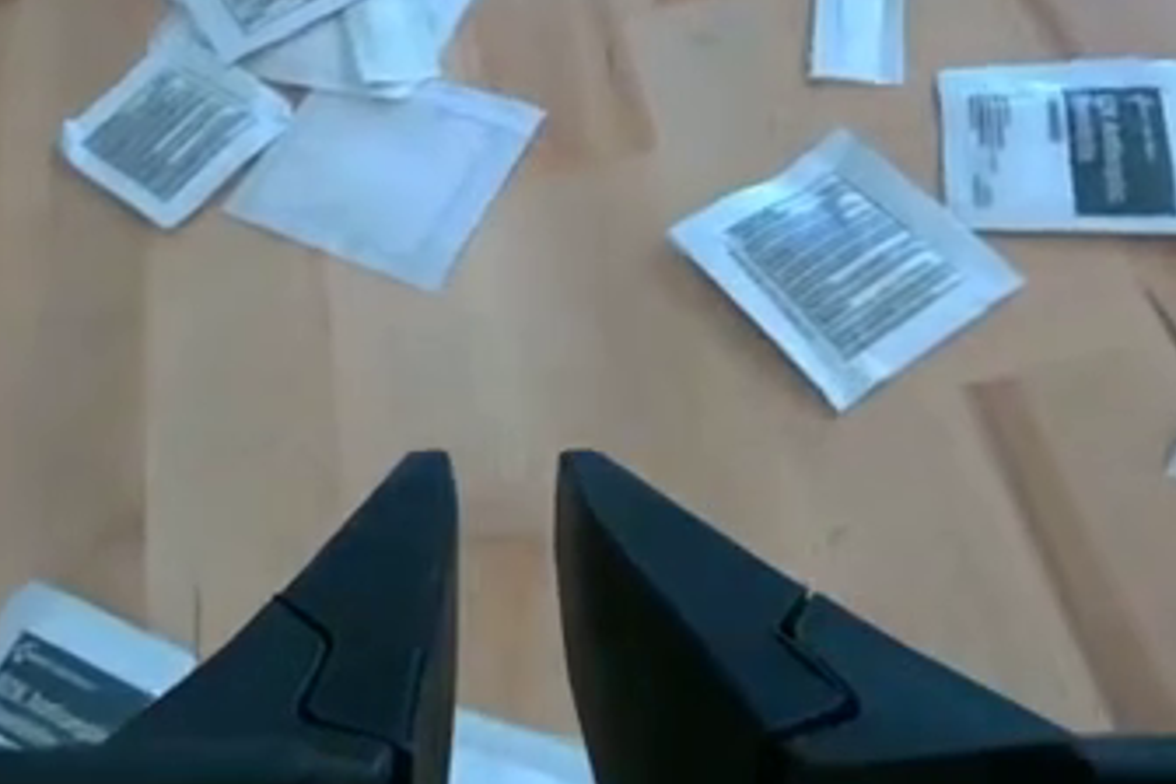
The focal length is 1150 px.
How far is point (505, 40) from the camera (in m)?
0.31
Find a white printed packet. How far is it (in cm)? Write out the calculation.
Pixel: (841, 257)
Opposite edges: (770, 179), (933, 348)
Span in the image = √((933 - 770)² + (348 - 179)²) = 235 px
Actual span ≈ 5.4 cm
Depth = focal length · actual span / span in the image = 1150 · 5.4 / 235 = 26.4 cm
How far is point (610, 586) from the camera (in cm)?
8.5
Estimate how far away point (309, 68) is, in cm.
31.8
